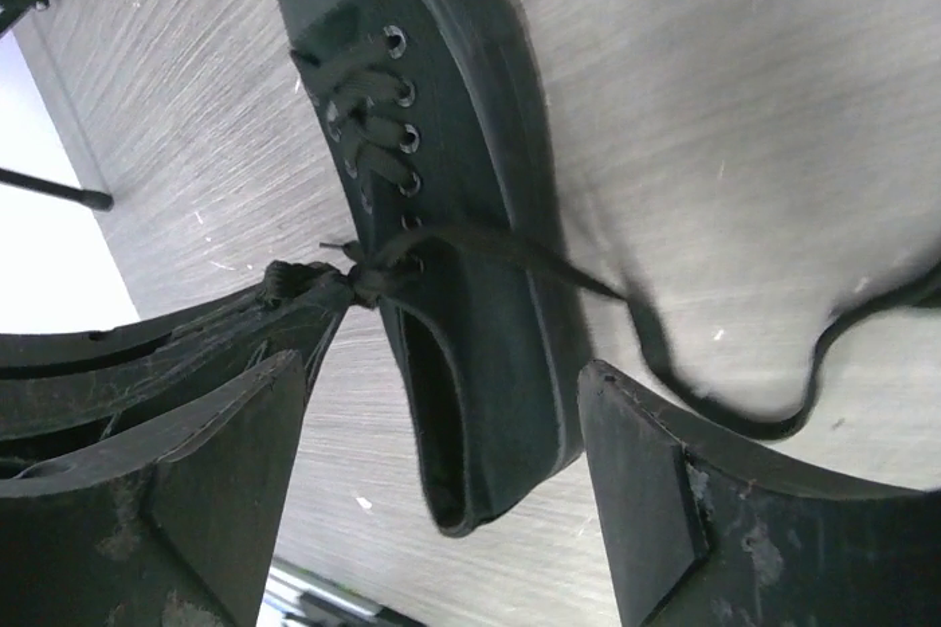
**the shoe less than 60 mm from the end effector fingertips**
No

